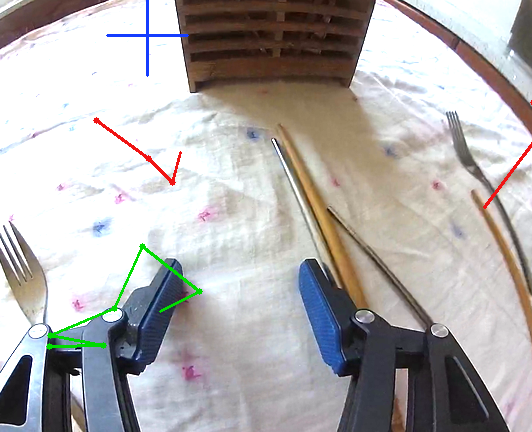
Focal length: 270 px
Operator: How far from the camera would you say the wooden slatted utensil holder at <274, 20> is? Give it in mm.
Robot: roughly 149 millimeters
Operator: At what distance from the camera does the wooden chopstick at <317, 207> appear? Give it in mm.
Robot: roughly 144 millimeters
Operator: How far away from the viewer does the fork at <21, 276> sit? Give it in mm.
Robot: roughly 102 millimeters
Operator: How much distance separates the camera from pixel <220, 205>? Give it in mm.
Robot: roughly 140 millimeters
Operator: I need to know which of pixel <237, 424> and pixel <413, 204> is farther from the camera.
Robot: pixel <413, 204>
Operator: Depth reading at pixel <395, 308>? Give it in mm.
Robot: roughly 122 millimeters
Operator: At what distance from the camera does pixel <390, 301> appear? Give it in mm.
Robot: roughly 124 millimeters
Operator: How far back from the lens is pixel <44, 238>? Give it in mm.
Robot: roughly 116 millimeters
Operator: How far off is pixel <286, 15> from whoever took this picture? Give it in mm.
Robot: roughly 147 millimeters
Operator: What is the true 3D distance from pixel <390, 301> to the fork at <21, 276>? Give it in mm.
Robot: roughly 202 millimeters
